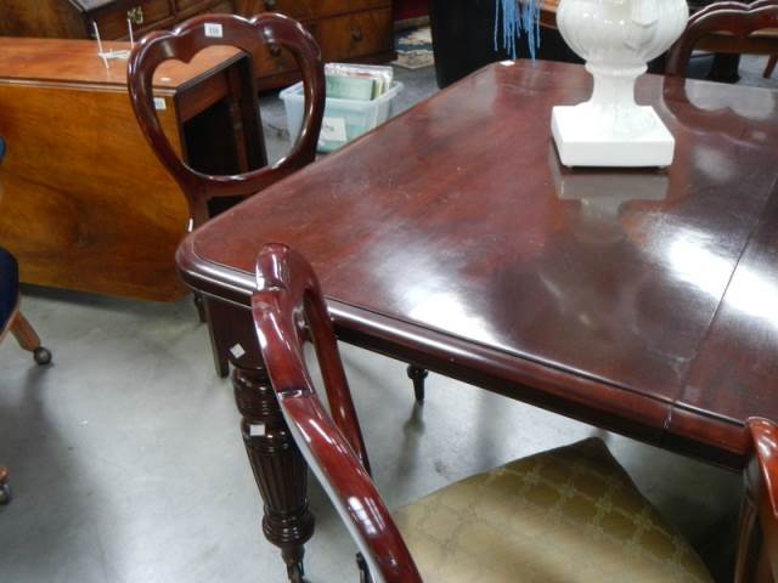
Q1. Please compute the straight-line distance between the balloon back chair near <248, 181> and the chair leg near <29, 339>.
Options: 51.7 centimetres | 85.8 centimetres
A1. 85.8 centimetres

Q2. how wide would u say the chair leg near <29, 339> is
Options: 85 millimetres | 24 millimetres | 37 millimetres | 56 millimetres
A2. 56 millimetres

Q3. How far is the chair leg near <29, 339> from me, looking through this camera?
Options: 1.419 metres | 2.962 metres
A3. 2.962 metres

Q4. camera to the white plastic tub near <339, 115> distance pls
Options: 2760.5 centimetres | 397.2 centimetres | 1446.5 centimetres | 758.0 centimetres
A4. 397.2 centimetres

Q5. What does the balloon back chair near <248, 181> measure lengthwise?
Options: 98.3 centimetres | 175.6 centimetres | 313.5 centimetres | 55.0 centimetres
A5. 98.3 centimetres

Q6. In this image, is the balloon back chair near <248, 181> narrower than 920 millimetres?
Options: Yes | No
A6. Yes

